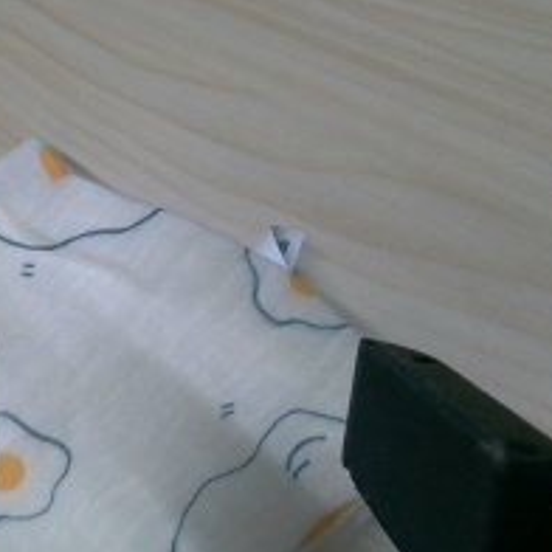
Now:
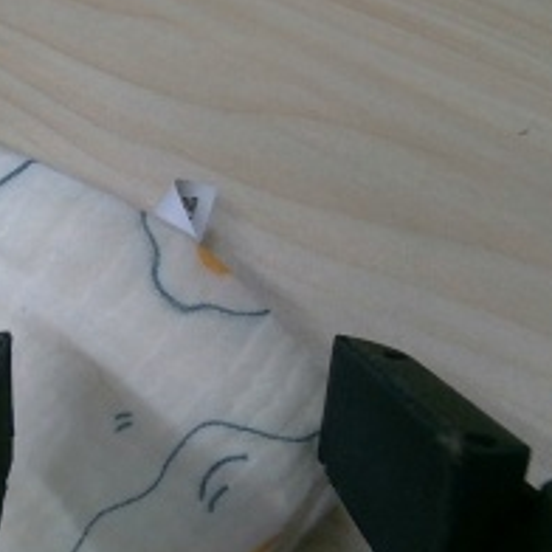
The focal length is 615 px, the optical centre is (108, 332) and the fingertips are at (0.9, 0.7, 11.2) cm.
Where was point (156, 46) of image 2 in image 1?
[250, 116]
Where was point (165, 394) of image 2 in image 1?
[261, 389]
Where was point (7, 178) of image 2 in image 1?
[140, 222]
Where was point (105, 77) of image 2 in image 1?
[207, 142]
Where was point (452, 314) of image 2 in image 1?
[499, 336]
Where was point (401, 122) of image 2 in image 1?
[456, 180]
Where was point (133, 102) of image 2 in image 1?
[231, 162]
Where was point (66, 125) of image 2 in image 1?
[174, 180]
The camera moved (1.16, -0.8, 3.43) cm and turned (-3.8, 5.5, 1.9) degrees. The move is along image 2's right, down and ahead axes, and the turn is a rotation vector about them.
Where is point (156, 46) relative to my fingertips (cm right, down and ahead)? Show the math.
Match in image 1: (250, 116)
Lens distortion: small
With the camera's turn undone = (250, 116) rotated by (3.8, -5.5, -1.9) degrees = (184, 69)
Disparity in x = 184 - 156 = 28 px
Pixels from centre = 184 - 108 = 76 px
Depth = (focal length · move right - pixels from centre · move ahead) / disparity = (615 · 1.16 - 76 · 3.43) / 28 = (713.4 - 260.68) / 28 = 452.72 / 28 = 16.2 cm
Right of the camera = (x - centre x) · depth / focal length = (156 - 108) · 16.2 / 615 = 1.3 cm
Down from the camera = (y - centre y) · depth / focal length = (46 - 332) · 16.2 / 615 = -7.5 cm
Offset = (right, down, depth) - fingertips = (1.3, -7.5, 16.2) - (0.9, 0.7, 11.2) = (0.4, -8.2, 5.0) cm
Between the fingers? no
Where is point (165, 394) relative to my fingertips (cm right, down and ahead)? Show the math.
Match in image 1: (261, 389)
Lens distortion: small
With the camera's turn undone = (261, 389) rotated by (3.8, -5.5, -1.9) degrees = (200, 343)
Disparity in y = 343 - 394 = -51 px
Pixels from centre = 343 - 332 = 11 px
Depth = (focal length · move down - pixels from centre · move ahead) / disparity = (615 · (-0.8) - 11 · 3.43) / (-51) = (-492 - 37.73) / (-51) = -529.73 / (-51) = 10.4 cm
Right of the camera = (x - centre x) · depth / focal length = (165 - 108) · 10.4 / 615 = 1.0 cm
Down from the camera = (y - centre y) · depth / focal length = (394 - 332) · 10.4 / 615 = 1.0 cm
Offset = (right, down, depth) - fingertips = (1.0, 1.0, 10.4) - (0.9, 0.7, 11.2) = (0.1, 0.3, -0.8) cm
Between the fingers? yes
